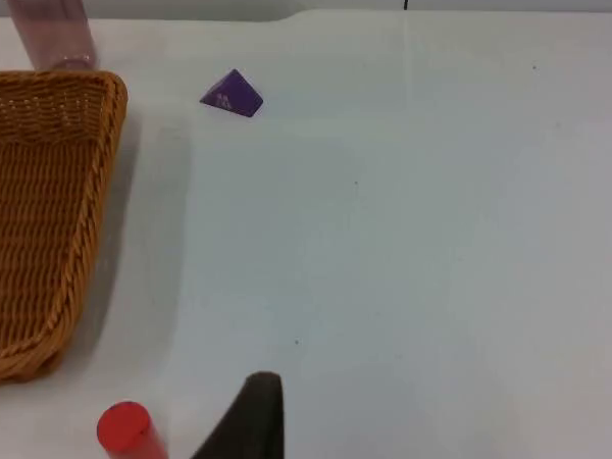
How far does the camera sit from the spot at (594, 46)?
67.7 cm

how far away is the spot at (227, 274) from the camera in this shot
48.2 cm

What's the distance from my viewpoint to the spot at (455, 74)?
64.8 cm

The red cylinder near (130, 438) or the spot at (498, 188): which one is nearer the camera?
the red cylinder near (130, 438)

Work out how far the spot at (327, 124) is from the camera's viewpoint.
59.9 cm

